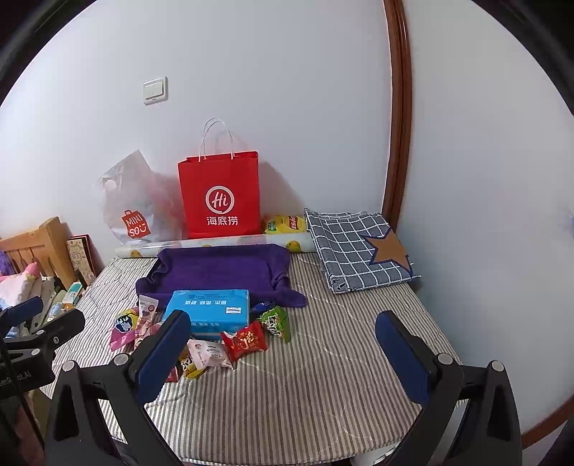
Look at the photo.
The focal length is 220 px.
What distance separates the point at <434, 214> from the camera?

520 mm.

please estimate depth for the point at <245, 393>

279 mm.

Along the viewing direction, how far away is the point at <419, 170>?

566 mm.

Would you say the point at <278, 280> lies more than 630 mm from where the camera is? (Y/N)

N.

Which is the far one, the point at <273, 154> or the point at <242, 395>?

The point at <273, 154>.

